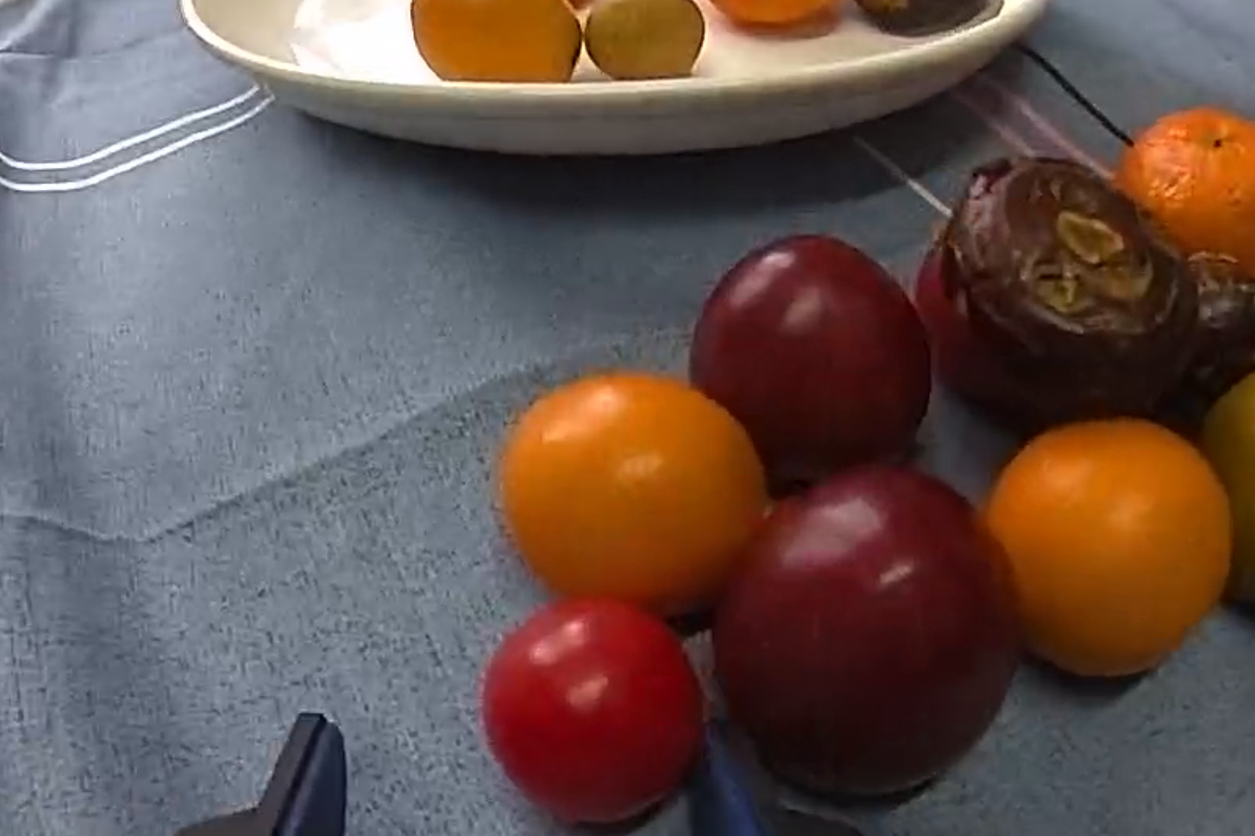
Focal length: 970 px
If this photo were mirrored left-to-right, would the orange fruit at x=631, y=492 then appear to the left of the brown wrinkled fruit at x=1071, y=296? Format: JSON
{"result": "no"}

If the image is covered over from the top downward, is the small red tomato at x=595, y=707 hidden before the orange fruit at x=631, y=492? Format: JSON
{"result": "no"}

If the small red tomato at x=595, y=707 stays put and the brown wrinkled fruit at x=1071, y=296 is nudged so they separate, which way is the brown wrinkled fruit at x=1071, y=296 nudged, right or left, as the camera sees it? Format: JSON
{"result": "right"}

